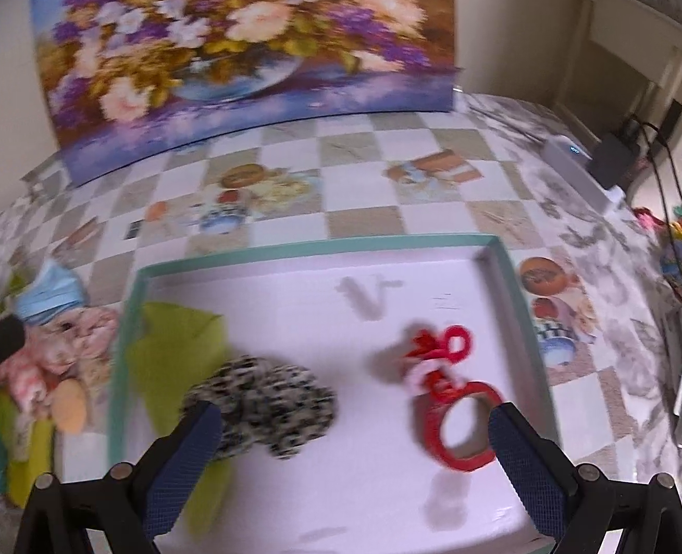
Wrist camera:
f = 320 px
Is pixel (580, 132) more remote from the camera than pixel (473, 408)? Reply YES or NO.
YES.

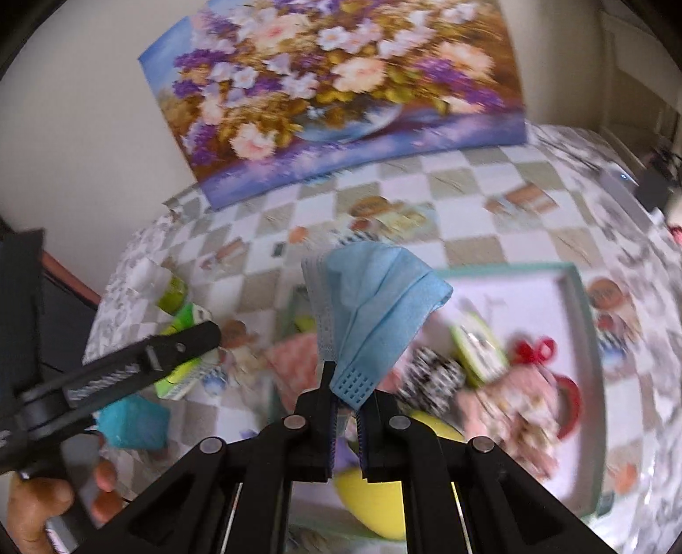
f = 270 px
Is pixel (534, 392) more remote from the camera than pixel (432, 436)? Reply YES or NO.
YES.

